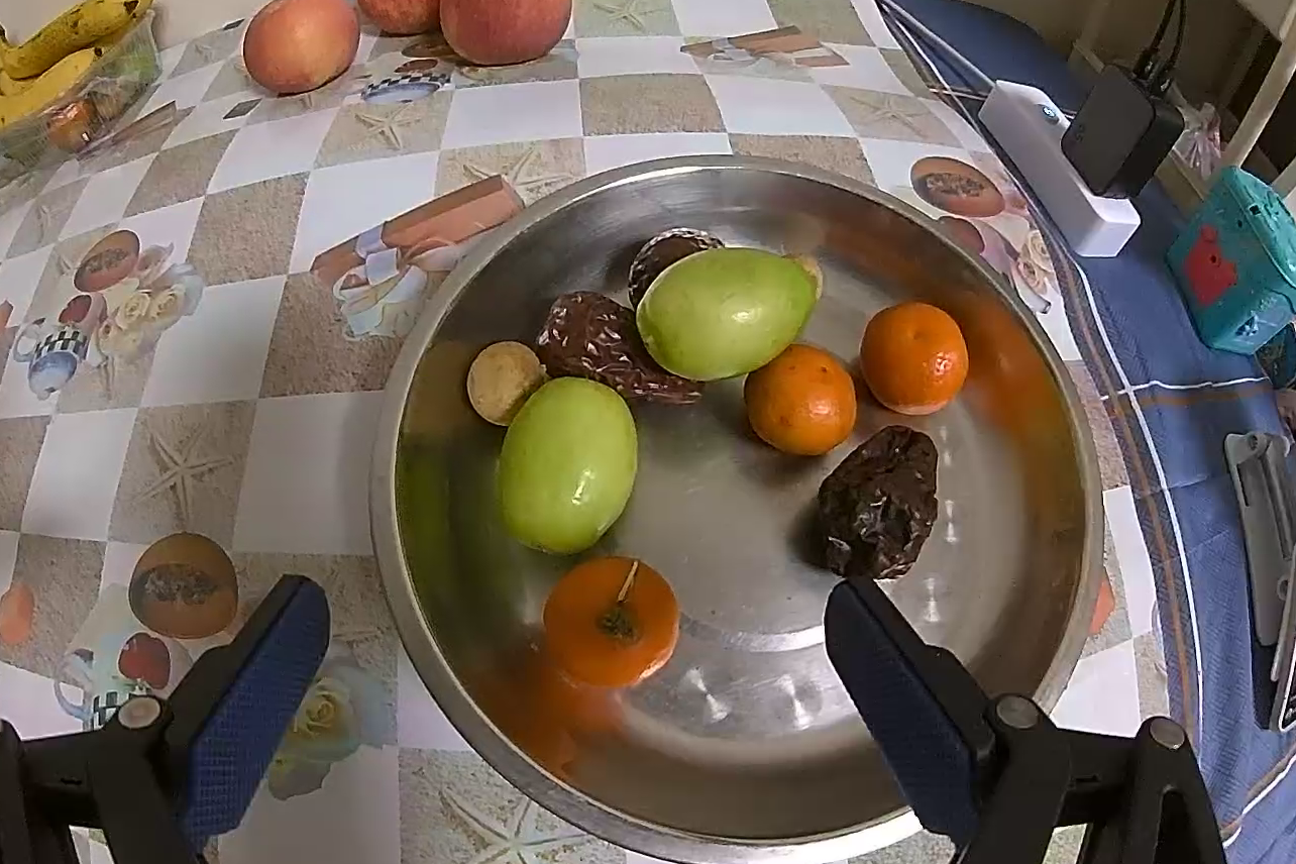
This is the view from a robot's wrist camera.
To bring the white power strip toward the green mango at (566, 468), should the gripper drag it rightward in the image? no
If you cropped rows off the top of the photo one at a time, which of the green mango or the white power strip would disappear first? the white power strip
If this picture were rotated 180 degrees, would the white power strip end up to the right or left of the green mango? left
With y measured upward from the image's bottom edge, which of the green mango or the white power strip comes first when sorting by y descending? the white power strip
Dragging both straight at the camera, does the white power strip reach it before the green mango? no
